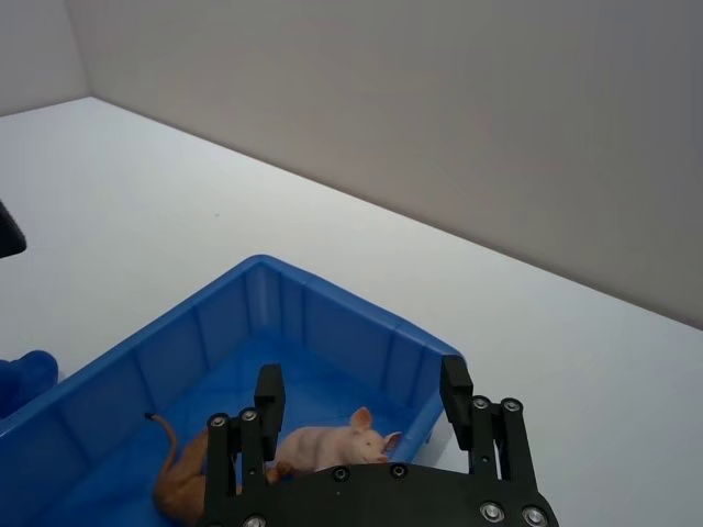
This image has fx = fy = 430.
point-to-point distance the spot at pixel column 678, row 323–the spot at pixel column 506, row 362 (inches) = 7.5
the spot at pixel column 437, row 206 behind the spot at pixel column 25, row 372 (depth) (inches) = 8.5
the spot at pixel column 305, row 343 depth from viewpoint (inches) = 13.3
